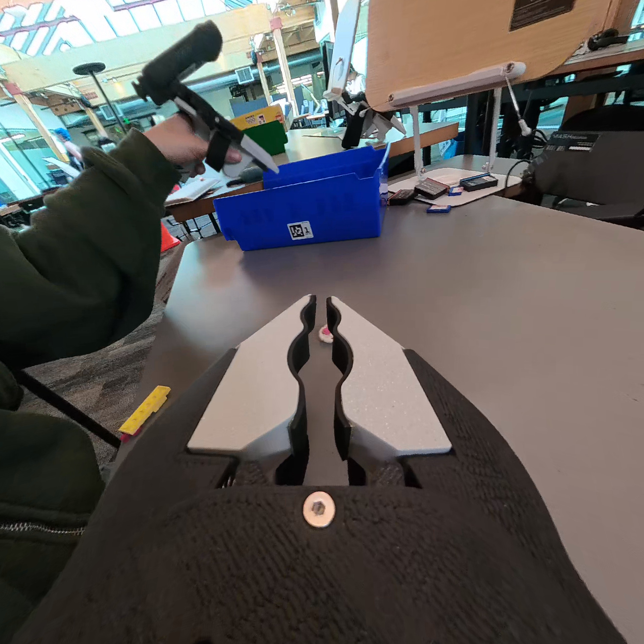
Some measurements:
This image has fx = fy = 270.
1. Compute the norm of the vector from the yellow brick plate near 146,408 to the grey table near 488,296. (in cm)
About 35.3 centimetres, straight-line.
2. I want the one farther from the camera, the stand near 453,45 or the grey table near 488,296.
I think the stand.
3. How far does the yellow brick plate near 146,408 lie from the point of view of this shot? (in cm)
The camera is 25.4 centimetres from the yellow brick plate near 146,408.
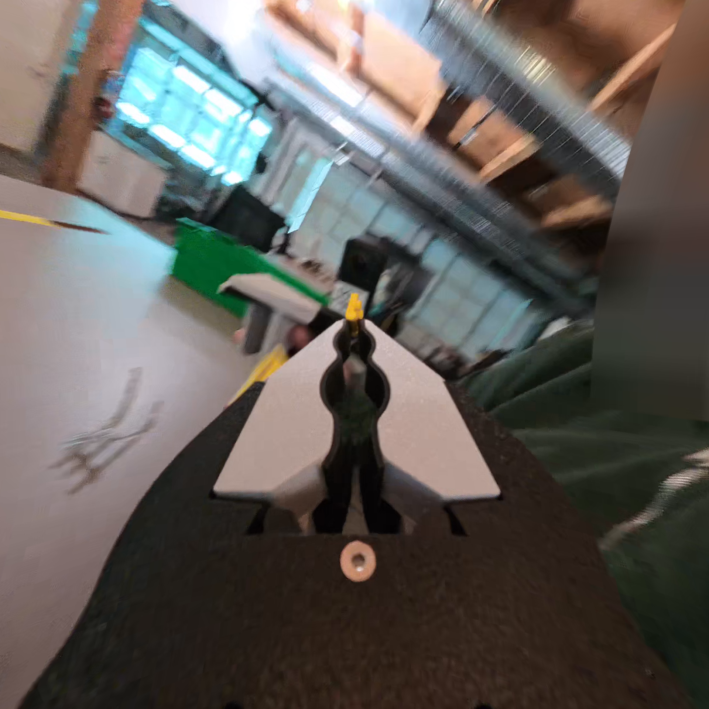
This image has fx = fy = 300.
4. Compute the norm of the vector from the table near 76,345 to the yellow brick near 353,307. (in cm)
About 27.1 centimetres, straight-line.
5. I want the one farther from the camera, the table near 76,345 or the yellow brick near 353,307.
I think the table.
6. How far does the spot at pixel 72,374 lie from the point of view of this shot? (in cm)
The camera is 23.2 centimetres from the spot at pixel 72,374.
